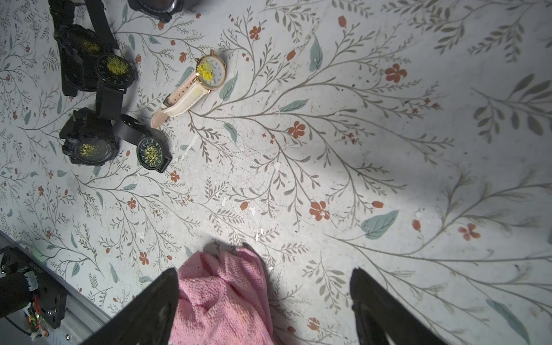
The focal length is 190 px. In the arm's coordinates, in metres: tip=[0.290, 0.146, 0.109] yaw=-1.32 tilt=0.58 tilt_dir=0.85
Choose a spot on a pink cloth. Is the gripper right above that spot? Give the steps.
Pink cloth: pixel (223, 313)
Going straight down, the gripper lands at: (304, 225)
Gap right in the image ≈ -0.067 m
Gap up in the image ≈ -0.073 m
Image right, in the arm's axes = (cos(yaw), sin(yaw)) = (cos(-1.32), sin(-1.32)) = (0.248, -0.969)
Image up, in the arm's axes = (-sin(yaw), cos(yaw)) = (0.969, 0.248)
Move = gap right · image right + gap up · image up = -0.067 · (0.248, -0.969) + (-0.073) · (0.969, 0.248) = (-0.087, 0.047) m
New position = tip + move = (0.290, 0.146) + (-0.087, 0.047) = (0.203, 0.193) m
Length of the move = √((-0.087)² + 0.047²) = 0.099 m
Lined up (within 0.02 m)? 0.099 ≥ 0.02, so no
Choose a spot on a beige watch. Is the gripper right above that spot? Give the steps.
Beige watch: pixel (205, 80)
Going straight down, the gripper lands at: (304, 225)
Gap right in the image ≈ -0.101 m
Gap up in the image ≈ 0.138 m
Image right, in the arm's axes = (cos(yaw), sin(yaw)) = (cos(-1.32), sin(-1.32)) = (0.248, -0.969)
Image up, in the arm's axes = (-sin(yaw), cos(yaw)) = (0.969, 0.248)
Move = gap right · image right + gap up · image up = -0.101 · (0.248, -0.969) + 0.138 · (0.969, 0.248) = (0.109, 0.132) m
New position = tip + move = (0.290, 0.146) + (0.109, 0.132) = (0.399, 0.278) m
Length of the move = √(0.109² + 0.132²) = 0.171 m
Lined up (within 0.02 m)? 0.171 ≥ 0.02, so no
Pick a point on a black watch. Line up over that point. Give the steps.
Black watch: pixel (154, 156)
Going straight down, the gripper lands at: (304, 225)
Gap right in the image ≈ -0.185 m
Gap up in the image ≈ 0.066 m
Image right, in the arm's axes = (cos(yaw), sin(yaw)) = (cos(-1.32), sin(-1.32)) = (0.248, -0.969)
Image up, in the arm's axes = (-sin(yaw), cos(yaw)) = (0.969, 0.248)
Move = gap right · image right + gap up · image up = -0.185 · (0.248, -0.969) + 0.066 · (0.969, 0.248) = (0.018, 0.196) m
New position = tip + move = (0.290, 0.146) + (0.018, 0.196) = (0.308, 0.342) m
Length of the move = √(0.018² + 0.196²) = 0.197 m
Lined up before the move (within 0.02 m)? 0.197 ≥ 0.02, so no
